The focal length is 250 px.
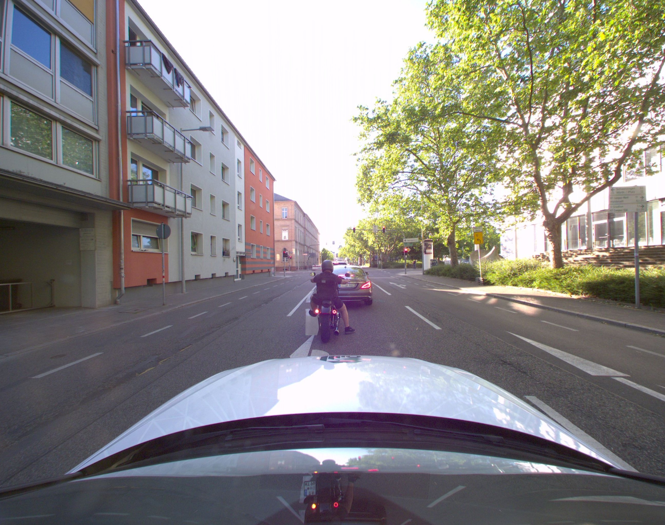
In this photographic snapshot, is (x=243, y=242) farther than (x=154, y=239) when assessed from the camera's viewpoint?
Yes

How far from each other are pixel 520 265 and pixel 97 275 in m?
18.9

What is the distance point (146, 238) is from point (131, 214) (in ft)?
5.48

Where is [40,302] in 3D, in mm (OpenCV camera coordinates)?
(-10778, 1474, 9056)

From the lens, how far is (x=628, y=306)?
736cm

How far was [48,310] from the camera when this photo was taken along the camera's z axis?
836cm

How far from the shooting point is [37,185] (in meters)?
6.46

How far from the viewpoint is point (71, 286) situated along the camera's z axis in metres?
9.07

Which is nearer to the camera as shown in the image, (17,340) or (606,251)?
(17,340)

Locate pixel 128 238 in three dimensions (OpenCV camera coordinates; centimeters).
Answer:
(-837, -88, 996)

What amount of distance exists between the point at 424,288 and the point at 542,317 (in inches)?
311

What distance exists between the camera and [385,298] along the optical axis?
1039 centimetres

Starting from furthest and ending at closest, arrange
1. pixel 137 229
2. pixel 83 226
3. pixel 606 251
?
pixel 606 251 → pixel 137 229 → pixel 83 226

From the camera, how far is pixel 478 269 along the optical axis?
15.7m

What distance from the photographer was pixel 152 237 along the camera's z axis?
11961 mm

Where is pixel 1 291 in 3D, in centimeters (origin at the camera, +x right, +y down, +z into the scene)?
(-1133, 102, 839)

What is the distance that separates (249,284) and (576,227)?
33.0 m

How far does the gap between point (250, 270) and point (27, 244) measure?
14.6 meters

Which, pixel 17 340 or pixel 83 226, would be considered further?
pixel 83 226

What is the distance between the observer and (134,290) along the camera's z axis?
1045cm

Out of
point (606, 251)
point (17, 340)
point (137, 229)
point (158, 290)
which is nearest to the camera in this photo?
point (17, 340)

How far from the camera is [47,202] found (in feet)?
24.4

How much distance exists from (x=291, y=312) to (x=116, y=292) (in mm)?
7311
